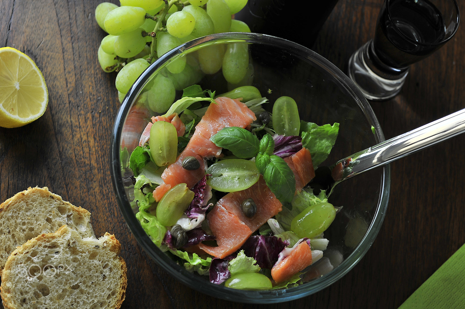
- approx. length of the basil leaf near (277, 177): 2 inches.
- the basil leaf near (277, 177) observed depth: 14 inches.
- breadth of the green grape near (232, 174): 1 inch.
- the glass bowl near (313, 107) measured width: 9 inches.
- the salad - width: 7 inches.
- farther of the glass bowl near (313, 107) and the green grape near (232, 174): The glass bowl.
